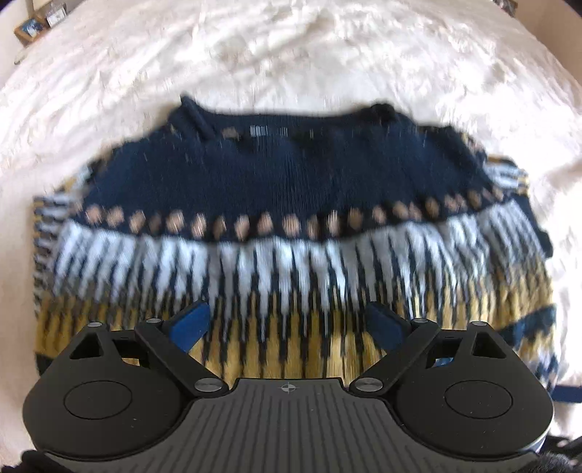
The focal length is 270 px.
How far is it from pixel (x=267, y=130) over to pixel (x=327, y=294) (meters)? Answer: Roughly 0.131 meters.
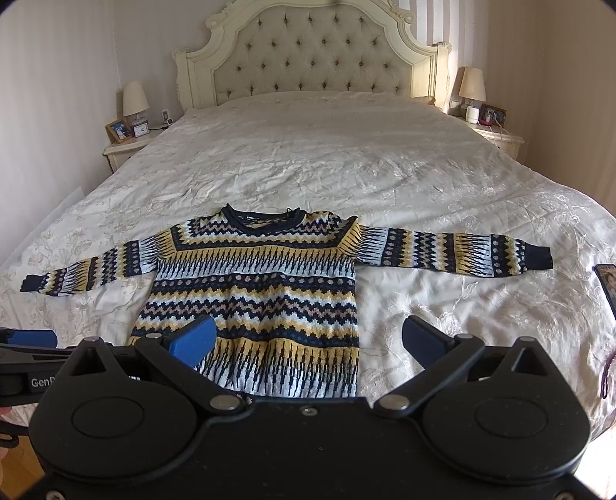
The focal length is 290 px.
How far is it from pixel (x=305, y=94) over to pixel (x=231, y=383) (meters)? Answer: Roughly 1.626 meters.
